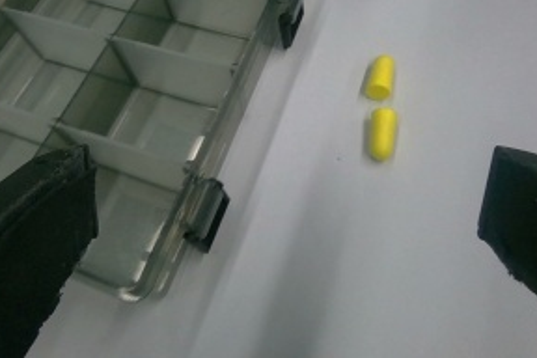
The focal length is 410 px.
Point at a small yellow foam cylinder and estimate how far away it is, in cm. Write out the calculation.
Pixel: (385, 116)
Opposite edges: (383, 109), (383, 159)
Size in pixels = 159 - 109 = 50 px
Physical size ≈ 2.4 cm
Depth = focal length × physical size / size in pixels = 410 × 2.4 / 50 = 19.7 cm
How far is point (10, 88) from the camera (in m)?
0.23
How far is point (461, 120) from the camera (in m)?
0.20
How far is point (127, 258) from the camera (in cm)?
18.2
